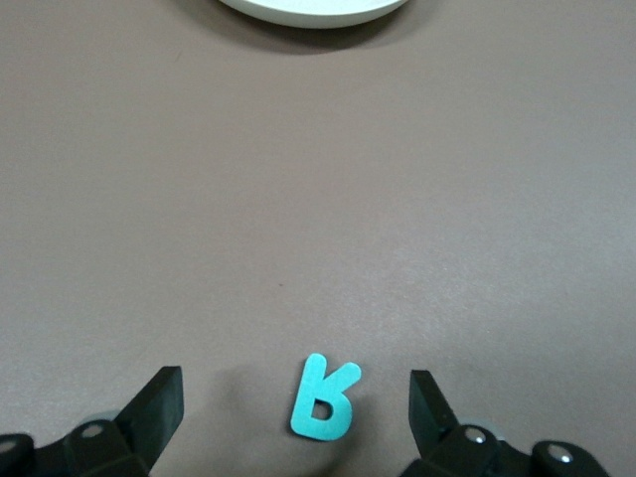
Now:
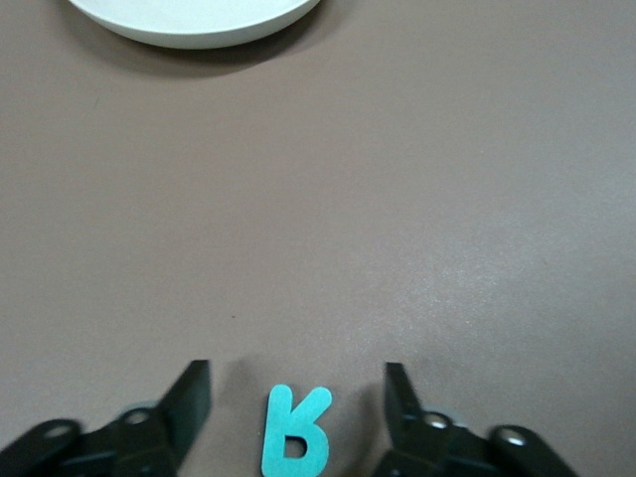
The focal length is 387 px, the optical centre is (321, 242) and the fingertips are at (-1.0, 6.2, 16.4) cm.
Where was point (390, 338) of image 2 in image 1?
[417, 332]
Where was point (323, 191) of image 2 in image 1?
[378, 186]
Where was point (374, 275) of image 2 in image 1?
[412, 273]
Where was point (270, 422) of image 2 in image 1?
[304, 384]
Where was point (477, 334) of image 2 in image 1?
[494, 344]
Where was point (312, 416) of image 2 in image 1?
[341, 387]
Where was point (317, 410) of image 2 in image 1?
[346, 382]
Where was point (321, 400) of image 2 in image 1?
[351, 375]
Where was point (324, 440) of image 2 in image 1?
[348, 409]
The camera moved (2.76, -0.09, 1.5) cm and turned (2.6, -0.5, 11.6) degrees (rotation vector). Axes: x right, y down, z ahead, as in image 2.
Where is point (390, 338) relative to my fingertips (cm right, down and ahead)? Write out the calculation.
In image 1: (417, 332)
Lens distortion: small
With the camera's turn undone = (417, 332) rotated by (-2.6, 0.5, -11.6) degrees = (440, 329)
Shift in x = 440 − 390 = 50 px
Pixels from centre = 440 − 321 = 119 px
Depth = (focal length × move right − pixels from centre × move ahead) / shift = (387 × 2.76 − 119 × 1.5) / 50 = (1068.12 − 178.5) / 50 = 889.62 / 50 = 17.8 cm
Right of the camera = (x − centre x) × depth / focal length = (390 − 321) × 17.8 / 387 = 3.2 cm
Down from the camera = (y − centre y) × depth / focal length = (338 − 242) × 17.8 / 387 = 4.4 cm
From the fingertips = (right, down, depth) − fingertips = (3.2, 4.4, 17.8) − (-1.0, 6.2, 16.4) = (4.2, -1.8, 1.4) cm
Between the fingers? no
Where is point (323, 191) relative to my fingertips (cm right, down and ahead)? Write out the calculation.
In image 1: (378, 186)
Lens distortion: small
With the camera's turn undone = (378, 186) rotated by (-2.6, 0.5, -11.6) degrees = (370, 193)
Shift in x = 370 − 323 = 47 px
Pixels from centre = 370 − 321 = 49 px
Depth = (focal length × move right − pixels from centre × move ahead) / shift = (387 × 2.76 − 49 × 1.5) / 47 = (1068.12 − 73.5) / 47 = 994.62 / 47 = 21.2 cm
Right of the camera = (x − centre x) × depth / focal length = (323 − 321) × 21.2 / 387 = 0.1 cm
Down from the camera = (y − centre y) × depth / focal length = (191 − 242) × 21.2 / 387 = -2.8 cm
From the fingertips = (right, down, depth) − fingertips = (0.1, -2.8, 21.2) − (-1.0, 6.2, 16.4) = (1.1, -9.0, 4.8) cm
Between the fingers? no
